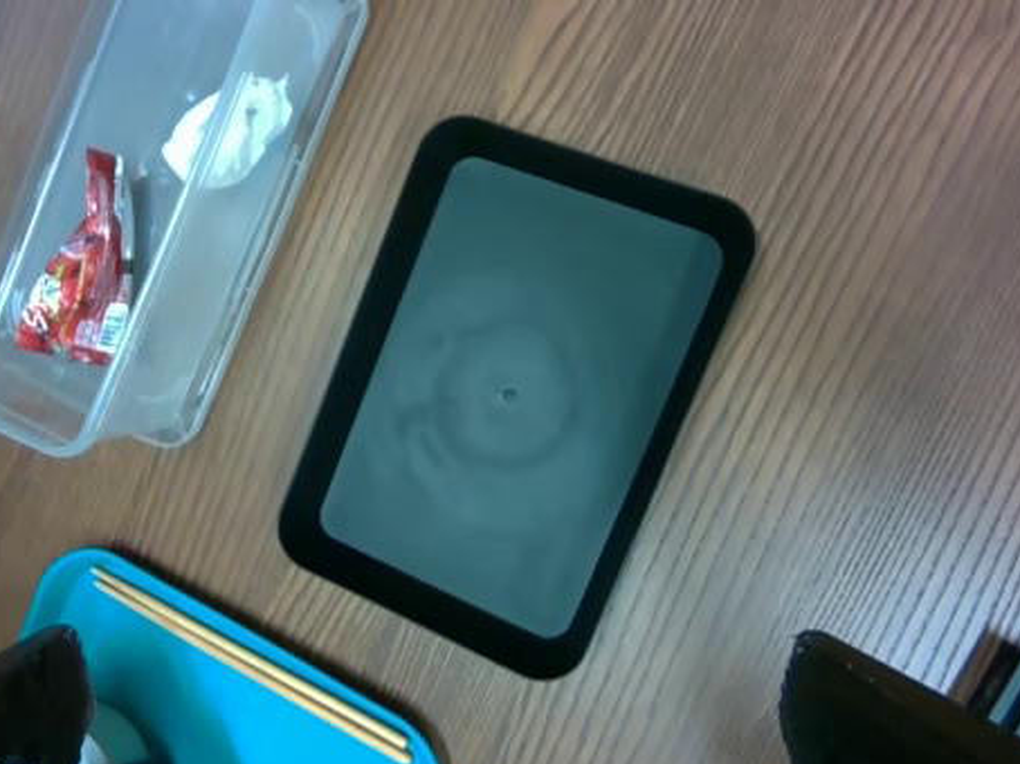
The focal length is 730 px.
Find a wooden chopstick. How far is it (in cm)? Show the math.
Location: (270, 675)
Endpoints: (97, 580), (410, 753)
Span in the image = sqrt((410 - 97)^2 + (753 - 580)^2) = 358 px
Actual span ≈ 23.8 cm
Distance from the camera = focal length * actual span / span in the image = 730 * 23.8 / 358 = 48.5 cm
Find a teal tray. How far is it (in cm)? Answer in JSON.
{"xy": [261, 756], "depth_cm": 46.8}
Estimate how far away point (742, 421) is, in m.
0.401
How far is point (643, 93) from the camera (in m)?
0.412
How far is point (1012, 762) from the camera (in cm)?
6.1
